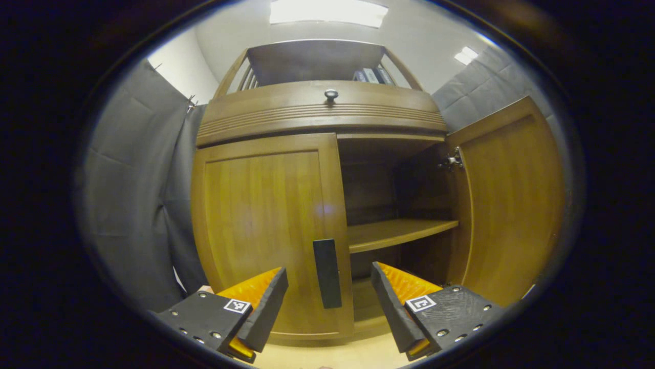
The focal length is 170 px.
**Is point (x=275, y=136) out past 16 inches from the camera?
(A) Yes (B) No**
B

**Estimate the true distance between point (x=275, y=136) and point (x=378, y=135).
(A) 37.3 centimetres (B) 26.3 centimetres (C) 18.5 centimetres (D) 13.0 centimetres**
C

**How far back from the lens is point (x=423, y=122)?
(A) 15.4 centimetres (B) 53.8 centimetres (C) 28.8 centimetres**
C

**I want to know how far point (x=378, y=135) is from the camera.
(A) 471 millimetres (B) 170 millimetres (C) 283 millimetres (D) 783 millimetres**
C

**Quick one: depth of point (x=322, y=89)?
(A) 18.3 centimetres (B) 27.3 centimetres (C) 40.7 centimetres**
B

